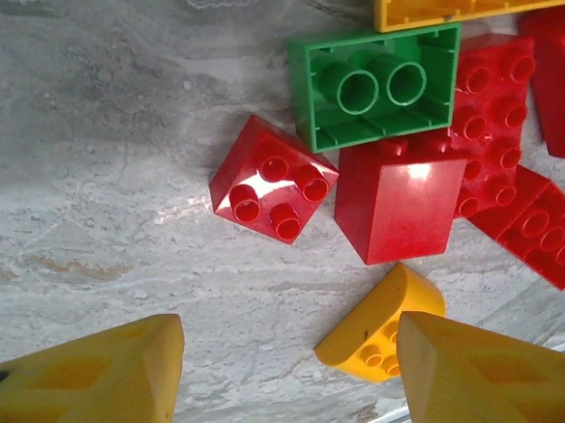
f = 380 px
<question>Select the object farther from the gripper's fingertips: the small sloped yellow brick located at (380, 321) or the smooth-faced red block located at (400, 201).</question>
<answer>the small sloped yellow brick</answer>
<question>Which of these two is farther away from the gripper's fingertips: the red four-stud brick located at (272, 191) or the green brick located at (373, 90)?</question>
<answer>the green brick</answer>
